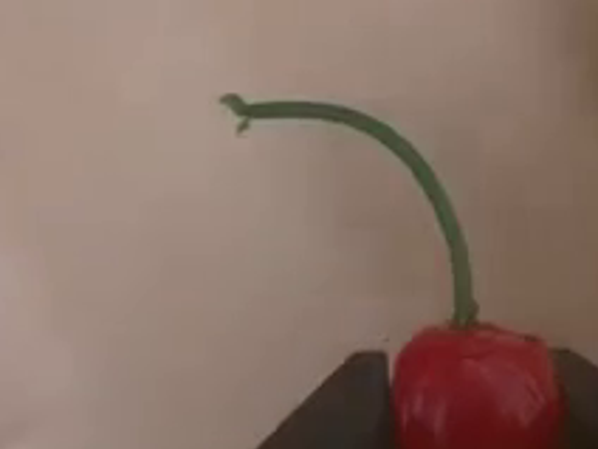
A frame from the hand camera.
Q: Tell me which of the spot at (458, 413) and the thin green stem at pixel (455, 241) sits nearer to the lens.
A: the spot at (458, 413)
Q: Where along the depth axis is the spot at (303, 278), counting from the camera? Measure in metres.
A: about 0.126 metres
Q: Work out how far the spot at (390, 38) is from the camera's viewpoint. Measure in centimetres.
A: about 11.6 centimetres
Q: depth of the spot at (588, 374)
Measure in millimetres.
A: about 96 millimetres
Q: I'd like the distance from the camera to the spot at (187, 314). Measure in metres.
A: about 0.133 metres
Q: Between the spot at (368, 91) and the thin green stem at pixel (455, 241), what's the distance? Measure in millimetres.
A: about 22 millimetres
